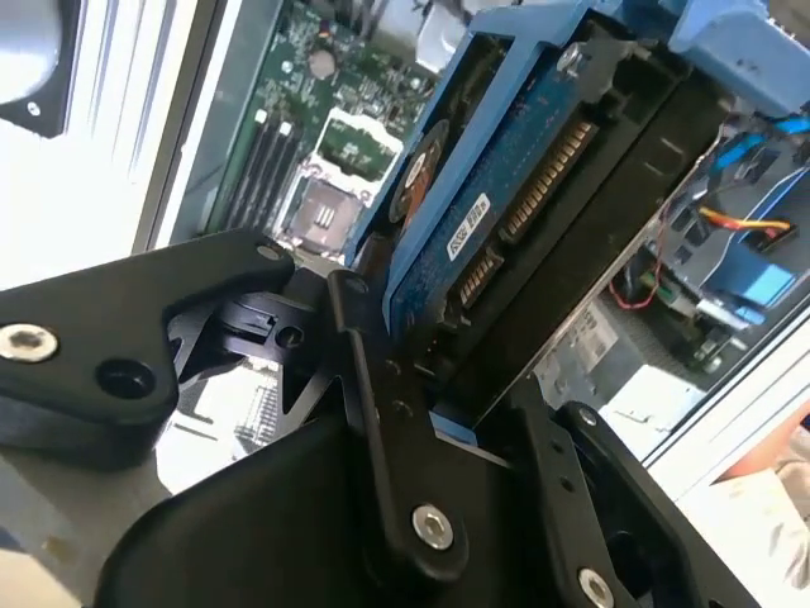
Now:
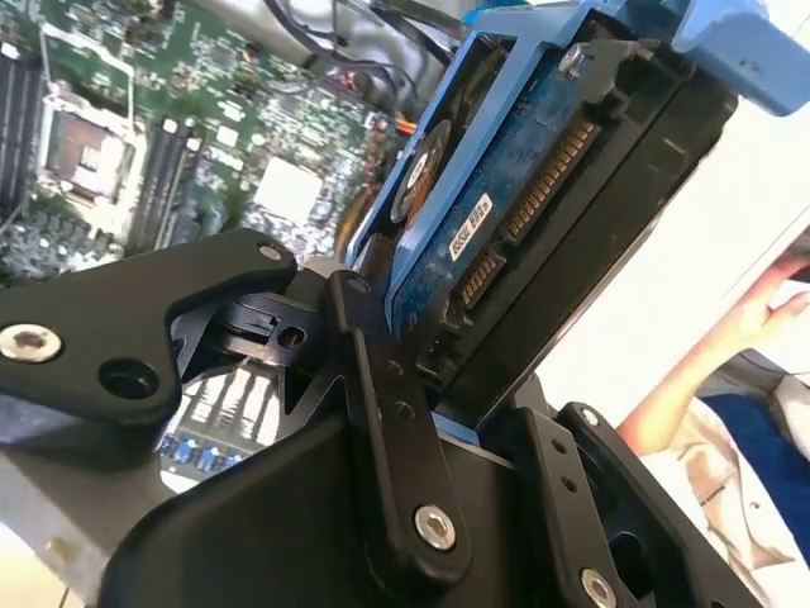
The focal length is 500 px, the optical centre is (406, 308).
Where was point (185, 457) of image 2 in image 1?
hidden
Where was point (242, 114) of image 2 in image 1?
hidden
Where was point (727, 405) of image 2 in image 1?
out of view
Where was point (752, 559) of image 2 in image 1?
out of view
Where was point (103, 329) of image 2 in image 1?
on the gripper
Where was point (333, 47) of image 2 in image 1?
hidden
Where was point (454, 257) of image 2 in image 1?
moved
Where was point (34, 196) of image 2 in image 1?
hidden
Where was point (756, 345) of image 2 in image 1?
out of view
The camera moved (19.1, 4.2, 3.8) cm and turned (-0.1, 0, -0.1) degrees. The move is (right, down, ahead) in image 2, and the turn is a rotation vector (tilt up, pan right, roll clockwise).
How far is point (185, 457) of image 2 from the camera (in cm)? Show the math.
Match in image 1: hidden, so can't triangulate
Depth ~ 42.4 cm
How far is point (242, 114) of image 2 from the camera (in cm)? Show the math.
Match in image 1: hidden, so can't triangulate
Depth ~ 39.7 cm
